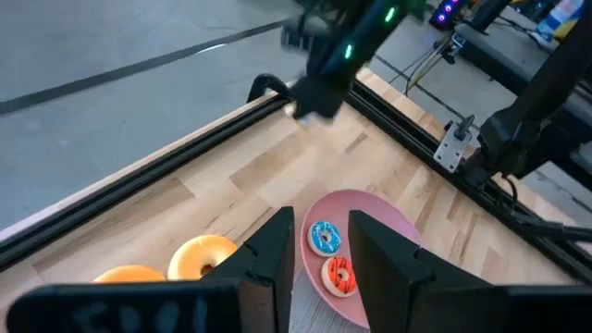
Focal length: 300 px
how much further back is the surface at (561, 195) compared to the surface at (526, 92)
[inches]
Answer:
74.5
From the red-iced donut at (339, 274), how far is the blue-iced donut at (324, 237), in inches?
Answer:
2.1
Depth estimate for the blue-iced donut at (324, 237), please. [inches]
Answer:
16.1
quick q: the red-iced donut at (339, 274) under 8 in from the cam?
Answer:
no
